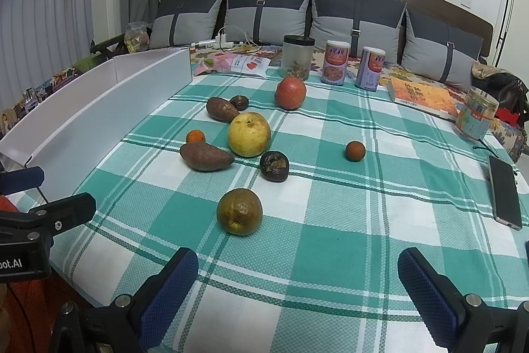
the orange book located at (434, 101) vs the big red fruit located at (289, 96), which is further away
the orange book
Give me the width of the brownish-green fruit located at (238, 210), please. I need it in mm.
47 mm
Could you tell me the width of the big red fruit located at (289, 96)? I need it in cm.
5.7 cm
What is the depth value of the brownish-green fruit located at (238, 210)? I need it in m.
0.222 m
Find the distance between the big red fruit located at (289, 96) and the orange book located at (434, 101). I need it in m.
0.433 m
